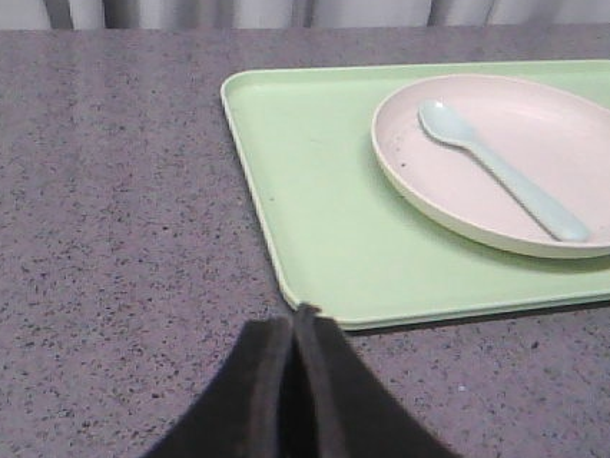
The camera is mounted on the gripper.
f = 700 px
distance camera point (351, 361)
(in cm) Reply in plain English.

From the viewpoint of this photo, point (351, 361) is 10.2 centimetres away.

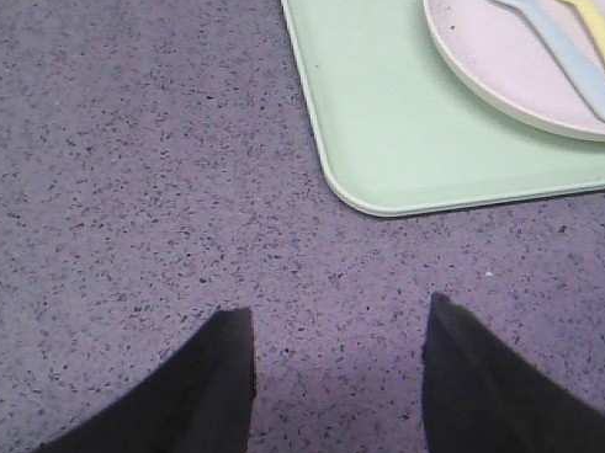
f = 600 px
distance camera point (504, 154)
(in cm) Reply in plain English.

From the viewpoint of this photo, point (504, 154) is 34.7 centimetres away.

